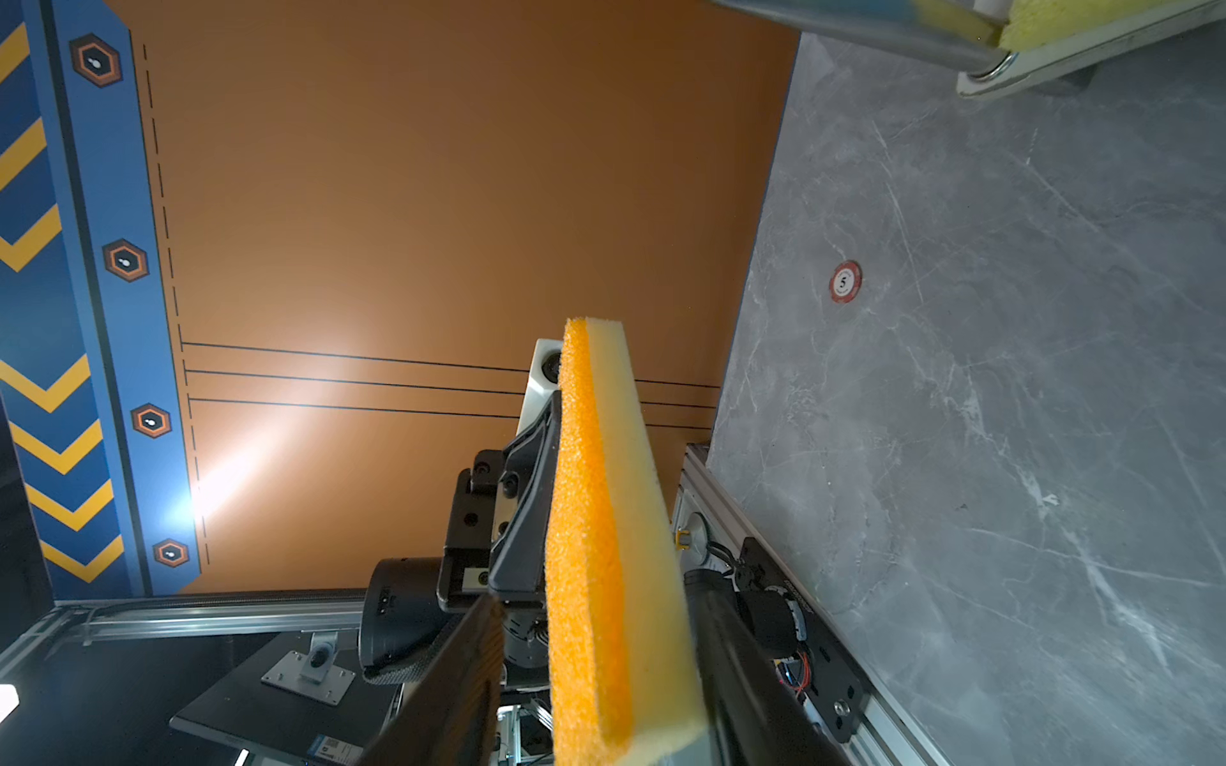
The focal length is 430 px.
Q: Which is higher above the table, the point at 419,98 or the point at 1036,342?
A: The point at 419,98
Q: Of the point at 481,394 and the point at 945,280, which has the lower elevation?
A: The point at 945,280
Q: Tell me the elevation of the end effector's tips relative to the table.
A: Around 317 mm
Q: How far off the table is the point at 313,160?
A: Around 575 mm
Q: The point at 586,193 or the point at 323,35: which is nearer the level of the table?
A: The point at 586,193
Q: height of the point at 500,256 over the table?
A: Around 344 mm
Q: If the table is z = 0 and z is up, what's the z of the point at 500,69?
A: Around 362 mm
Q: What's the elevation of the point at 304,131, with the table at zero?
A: Around 584 mm
